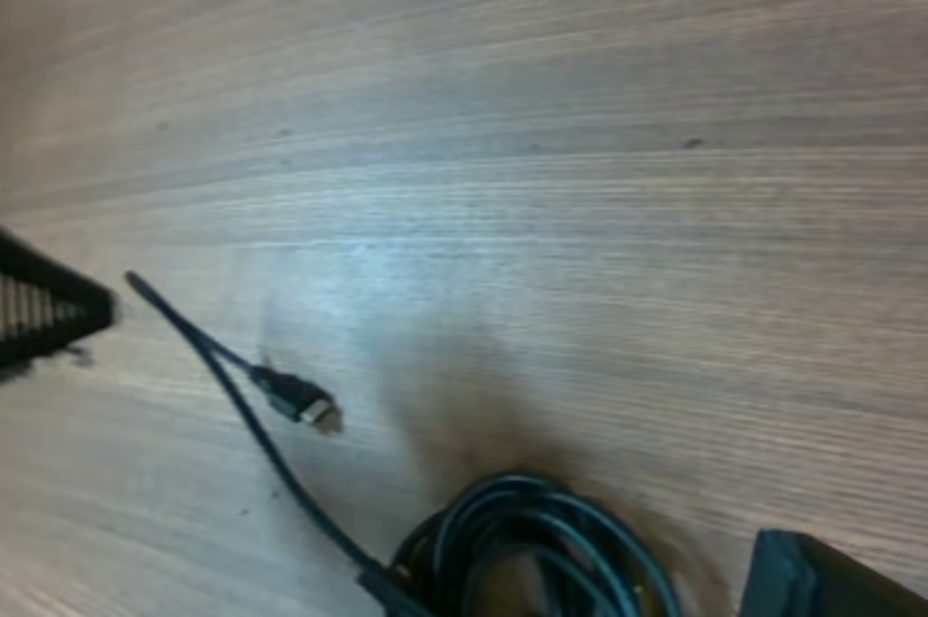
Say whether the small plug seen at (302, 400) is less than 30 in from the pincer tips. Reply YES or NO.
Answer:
YES
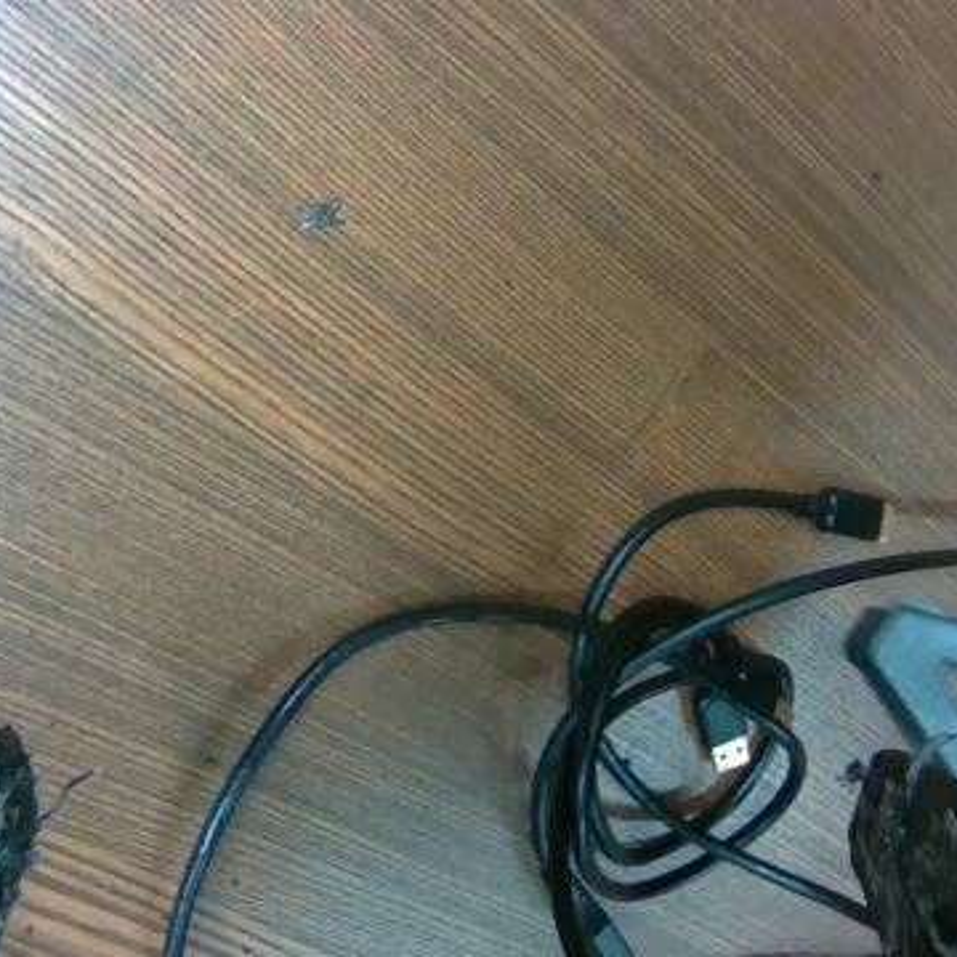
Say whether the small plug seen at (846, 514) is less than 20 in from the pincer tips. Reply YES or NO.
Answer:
YES
